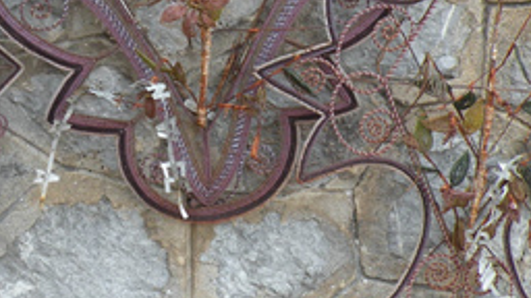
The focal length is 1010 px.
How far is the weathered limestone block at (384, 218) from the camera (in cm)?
194.0
